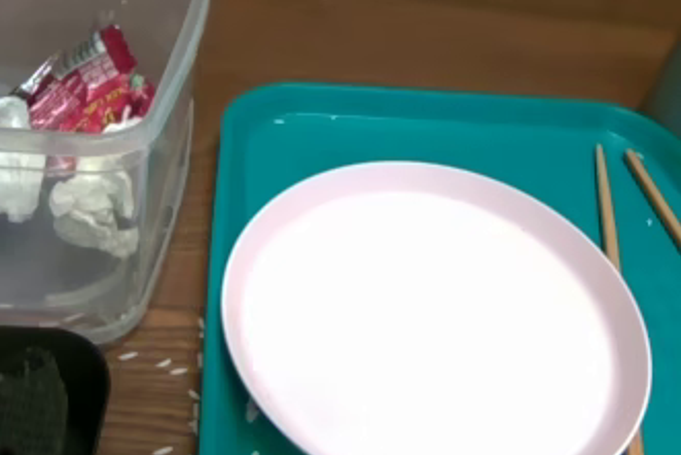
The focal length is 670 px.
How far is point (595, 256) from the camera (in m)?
0.33
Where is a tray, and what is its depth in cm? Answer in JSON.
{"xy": [305, 128], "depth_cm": 41.6}
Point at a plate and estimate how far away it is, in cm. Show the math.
Location: (437, 340)
Edges: (223, 311), (649, 346)
Span in pixels = √((649 - 223)² + (346 - 311)²) = 427 px
Actual span ≈ 18.4 cm
Depth = focal length · actual span / span in pixels = 670 · 18.4 / 427 = 28.9 cm
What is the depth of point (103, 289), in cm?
26.8
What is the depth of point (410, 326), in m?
0.30
